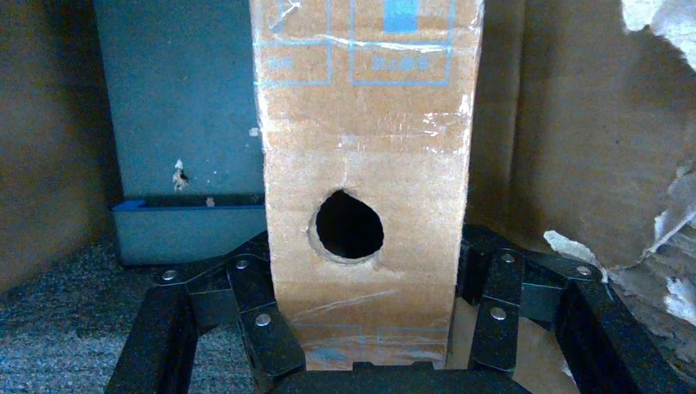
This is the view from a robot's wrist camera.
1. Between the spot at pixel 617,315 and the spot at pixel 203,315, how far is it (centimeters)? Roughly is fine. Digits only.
11
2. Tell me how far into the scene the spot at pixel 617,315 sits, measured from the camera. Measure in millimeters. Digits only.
90
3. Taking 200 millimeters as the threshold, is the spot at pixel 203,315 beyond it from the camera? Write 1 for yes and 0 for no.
0
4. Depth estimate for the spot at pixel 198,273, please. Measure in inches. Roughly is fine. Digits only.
4
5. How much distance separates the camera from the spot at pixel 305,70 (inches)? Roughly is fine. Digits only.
3
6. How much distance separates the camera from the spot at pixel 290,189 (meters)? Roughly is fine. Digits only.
0.09
